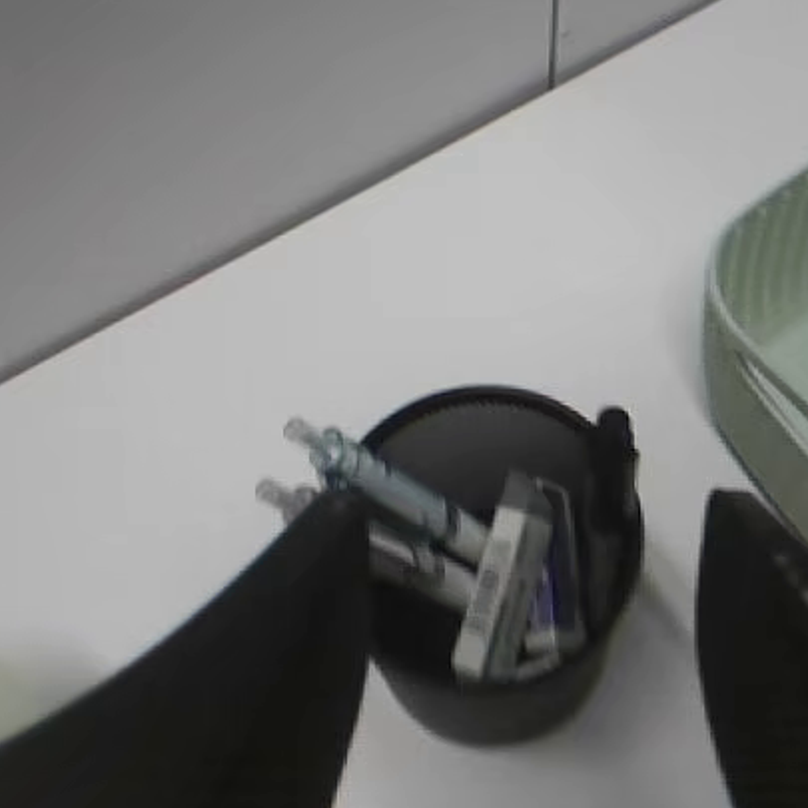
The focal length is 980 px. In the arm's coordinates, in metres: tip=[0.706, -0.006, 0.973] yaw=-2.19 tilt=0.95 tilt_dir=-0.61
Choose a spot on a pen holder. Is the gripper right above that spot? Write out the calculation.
Pen holder: pixel (487, 715)
Going straight down, the gripper lands at: (528, 801)
Offset right in the picture ≈ -0.010 m
Offset up in the picture ≈ 0.011 m
Picture right, in the arm's axes = (cos(yaw), sin(yaw)) = (cos(-2.19), sin(-2.19)) = (-0.580, -0.814)
Picture up, in the arm's axes = (-sin(yaw), cos(yaw)) = (0.814, -0.580)
Move = offset right × picture right + offset up × picture up = -0.010 × (-0.580, -0.814) + 0.011 × (0.814, -0.580) = (0.015, 0.002) m
New position = tip + move = (0.706, -0.006) + (0.015, 0.002) = (0.721, -0.004) m
Distance to move = √(0.015² + 0.002²) = 0.015 m
Lined up (within 0.02 m)? 0.015 < 0.02, so yes
